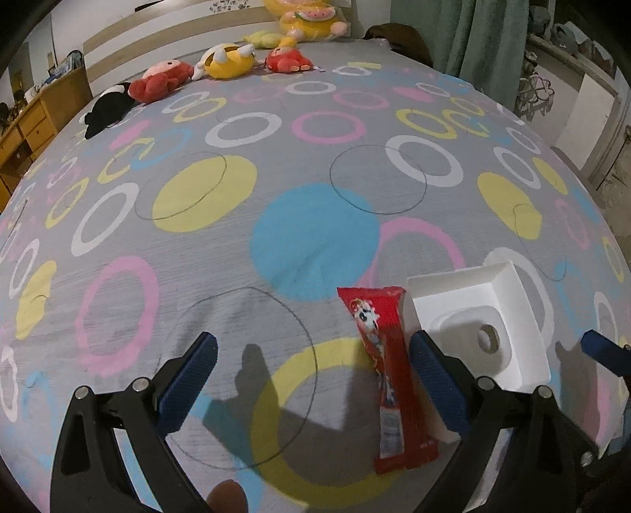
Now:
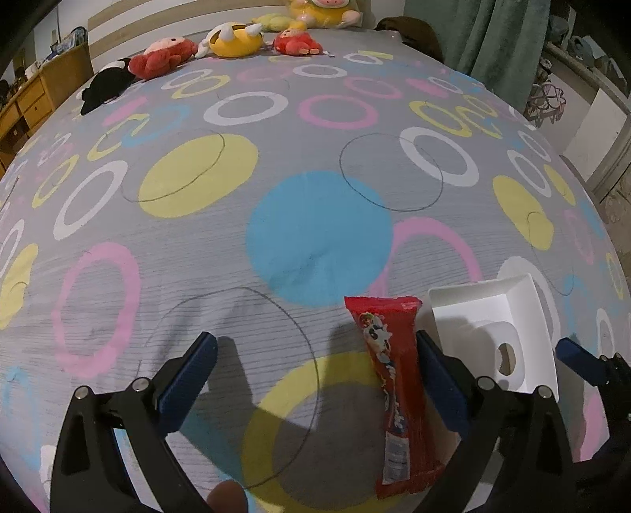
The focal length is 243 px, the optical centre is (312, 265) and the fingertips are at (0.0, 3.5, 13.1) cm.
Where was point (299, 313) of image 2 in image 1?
[297, 307]
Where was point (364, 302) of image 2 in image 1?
[354, 292]
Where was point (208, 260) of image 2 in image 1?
[218, 266]
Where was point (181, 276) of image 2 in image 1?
[195, 281]
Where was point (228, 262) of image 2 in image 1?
[236, 266]
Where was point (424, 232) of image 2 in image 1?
[409, 230]
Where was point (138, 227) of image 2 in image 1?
[154, 242]
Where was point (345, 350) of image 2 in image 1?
[339, 336]
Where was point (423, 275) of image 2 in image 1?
[409, 267]
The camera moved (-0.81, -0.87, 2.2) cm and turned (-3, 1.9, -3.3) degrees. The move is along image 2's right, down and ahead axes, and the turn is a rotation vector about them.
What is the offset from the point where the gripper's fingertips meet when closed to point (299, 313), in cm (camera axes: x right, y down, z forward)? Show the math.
In image 1: (297, 307)
Lens distortion: small
With the camera's turn undone = (297, 307) rotated by (3, -1.9, 3.3) degrees = (287, 293)
Disparity in y = 293 - 313 = -20 px
Pixels from centre = 293 - 265 = 28 px
Depth = (focal length · move down - pixels from centre · move ahead) / disparity = (243 · (-0.87) - 28 · 2.2) / (-20) = (-211.41 - 61.6) / (-20) = -273.01 / (-20) = 13.7 cm
Right of the camera = (x - centre x) · depth / focal length = (299 - 312) · 13.7 / 243 = -0.7 cm
Down from the camera = (y - centre y) · depth / focal length = (313 - 265) · 13.7 / 243 = 2.7 cm
Offset = (right, down, depth) - fingertips = (-0.7, 2.7, 13.7) - (0.0, 3.5, 13.1) = (-0.7, -0.8, 0.6) cm
Between the fingers? maybe
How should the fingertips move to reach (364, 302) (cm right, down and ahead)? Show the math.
In image 1: (354, 292)
Lens distortion: small
With the camera's turn undone = (354, 292) rotated by (3, -1.9, 3.3) degrees = (344, 281)
Disparity in y = 281 - 302 = -21 px
Pixels from centre = 281 - 265 = 16 px
Depth = (focal length · move down - pixels from centre · move ahead) / disparity = (243 · (-0.87) - 16 · 2.2) / (-21) = (-211.41 - 35.2) / (-21) = -246.61 / (-21) = 11.7 cm
Right of the camera = (x - centre x) · depth / focal length = (364 - 312) · 11.7 / 243 = 2.5 cm
Down from the camera = (y - centre y) · depth / focal length = (302 - 265) · 11.7 / 243 = 1.8 cm
Offset = (right, down, depth) - fingertips = (2.5, 1.8, 11.7) - (0.0, 3.5, 13.1) = (2.5, -1.7, -1.4) cm
Between the fingers? no
